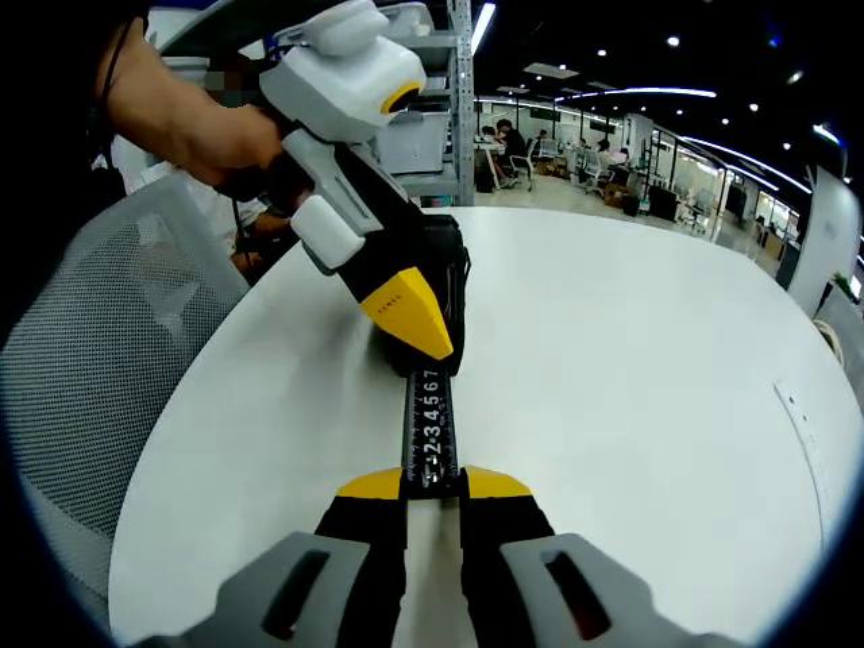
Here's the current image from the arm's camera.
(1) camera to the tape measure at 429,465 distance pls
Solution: 11.3 cm.
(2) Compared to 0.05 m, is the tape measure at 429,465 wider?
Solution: No.
